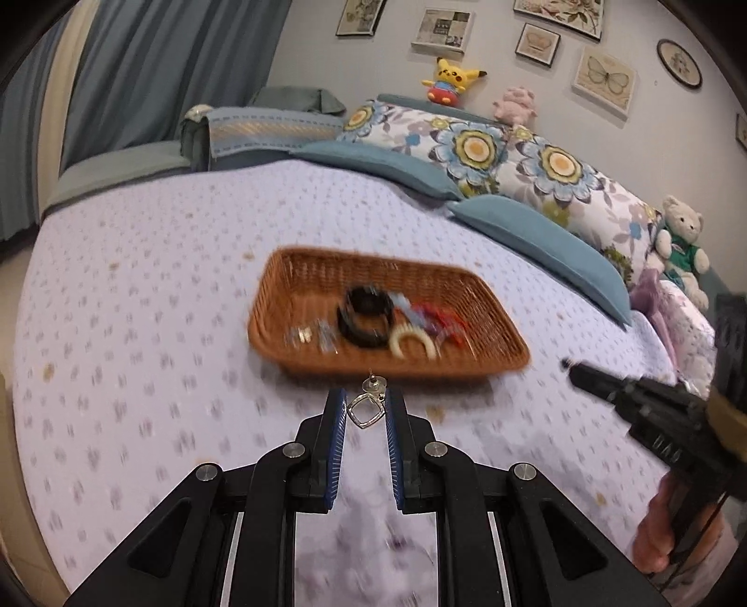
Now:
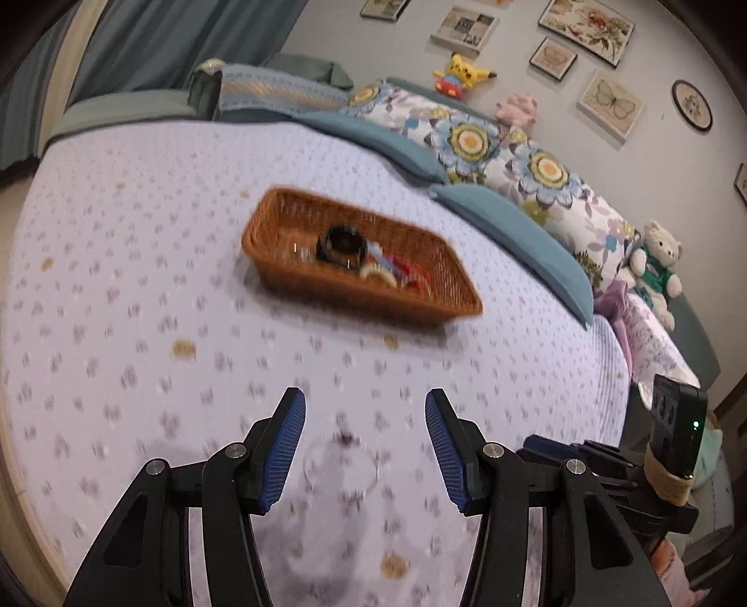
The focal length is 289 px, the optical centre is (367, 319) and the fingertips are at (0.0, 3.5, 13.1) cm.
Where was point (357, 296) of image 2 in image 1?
[391, 375]
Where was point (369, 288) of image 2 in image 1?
[404, 368]
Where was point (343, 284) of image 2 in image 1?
[375, 369]
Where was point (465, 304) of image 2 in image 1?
[511, 353]
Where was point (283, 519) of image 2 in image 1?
out of view
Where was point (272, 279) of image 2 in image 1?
[293, 370]
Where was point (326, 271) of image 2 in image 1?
[353, 360]
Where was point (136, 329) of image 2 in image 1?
[151, 451]
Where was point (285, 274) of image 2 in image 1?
[306, 368]
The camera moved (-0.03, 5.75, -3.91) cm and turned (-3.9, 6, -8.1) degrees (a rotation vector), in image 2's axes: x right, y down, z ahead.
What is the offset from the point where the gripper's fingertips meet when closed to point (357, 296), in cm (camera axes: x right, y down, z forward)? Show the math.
Match in image 1: (391, 375)
Lens distortion: small
Without the rotation = (391, 375) rotated by (3.9, -6, 8.1) degrees = (354, 355)
Shift in y = 355 - 296 = 59 px
Pixels from centre = 355 - 319 = 36 px
Depth = (focal length * move down - pixels from centre * move ahead) / shift = (289 * 5.75 - 36 * (-3.91)) / 59 = (1661.75 - (-140.76)) / 59 = 1802.51 / 59 = 30.6 cm
Right of the camera = (x - centre x) * depth / focal length = (357 - 367) * 30.6 / 289 = -1.1 cm
Down from the camera = (y - centre y) * depth / focal length = (296 - 319) * 30.6 / 289 = -2.4 cm
From the fingertips = (right, down, depth) - fingertips = (-1.1, -2.4, 30.6) - (0.0, 3.5, 13.1) = (-1.1, -5.9, 17.5) cm
Would the fingertips close on that exact spot? no
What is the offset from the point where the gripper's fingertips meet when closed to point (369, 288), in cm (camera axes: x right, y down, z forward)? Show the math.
Match in image 1: (404, 368)
Lens distortion: small
Without the rotation = (404, 368) rotated by (3.9, -6, 8.1) degrees = (368, 350)
Shift in y = 350 - 288 = 62 px
Pixels from centre = 350 - 319 = 31 px
Depth = (focal length * move down - pixels from centre * move ahead) / shift = (289 * 5.75 - 31 * (-3.91)) / 62 = (1661.75 - (-121.21)) / 62 = 1782.96 / 62 = 28.8 cm
Right of the camera = (x - centre x) * depth / focal length = (369 - 367) * 28.8 / 289 = 0.2 cm
Down from the camera = (y - centre y) * depth / focal length = (288 - 319) * 28.8 / 289 = -3.1 cm
From the fingertips = (right, down, depth) - fingertips = (0.2, -3.1, 28.8) - (0.0, 3.5, 13.1) = (0.2, -6.6, 15.7) cm
Would the fingertips close on that exact spot? no
